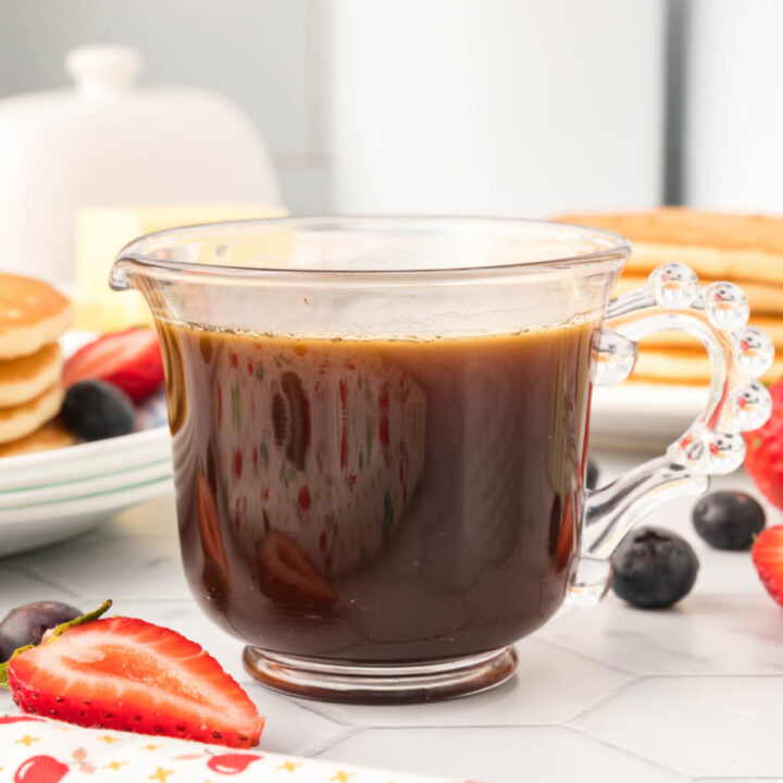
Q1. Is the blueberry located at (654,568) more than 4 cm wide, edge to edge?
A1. No.

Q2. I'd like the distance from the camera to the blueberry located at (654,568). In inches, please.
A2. That's 14.6 in.

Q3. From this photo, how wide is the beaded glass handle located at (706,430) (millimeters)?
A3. I'd say 28 mm.

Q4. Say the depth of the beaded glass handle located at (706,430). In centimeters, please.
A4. I'd estimate 33.8 cm.

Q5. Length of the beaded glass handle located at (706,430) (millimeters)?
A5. That's around 57 mm.

